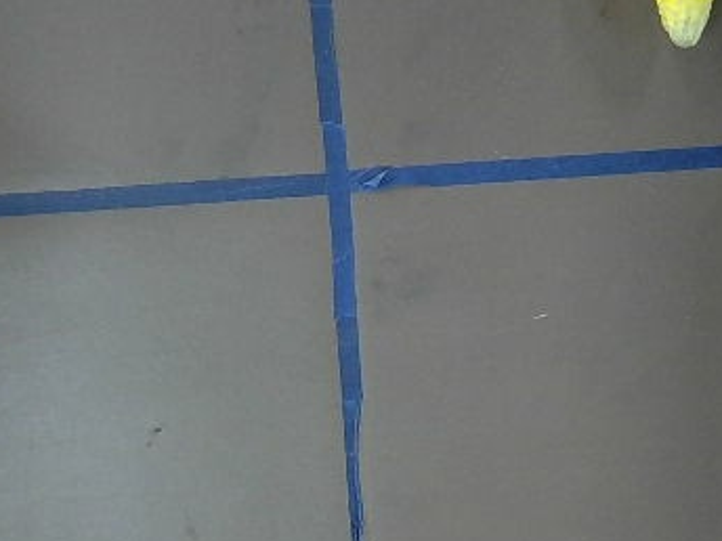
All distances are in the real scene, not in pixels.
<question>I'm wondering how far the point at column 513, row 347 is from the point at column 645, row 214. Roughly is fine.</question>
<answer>Around 86 mm.</answer>
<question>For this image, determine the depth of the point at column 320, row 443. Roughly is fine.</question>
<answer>Around 460 mm.</answer>
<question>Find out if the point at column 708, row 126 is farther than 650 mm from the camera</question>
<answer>Nope.</answer>
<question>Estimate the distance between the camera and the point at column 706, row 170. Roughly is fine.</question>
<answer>Around 444 mm.</answer>
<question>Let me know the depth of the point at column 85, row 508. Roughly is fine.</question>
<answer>Around 465 mm.</answer>
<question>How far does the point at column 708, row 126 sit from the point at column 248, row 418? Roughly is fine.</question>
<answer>Around 251 mm.</answer>
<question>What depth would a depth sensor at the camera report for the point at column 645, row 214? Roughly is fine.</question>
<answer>Around 446 mm.</answer>
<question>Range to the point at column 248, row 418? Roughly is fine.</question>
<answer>Around 459 mm.</answer>
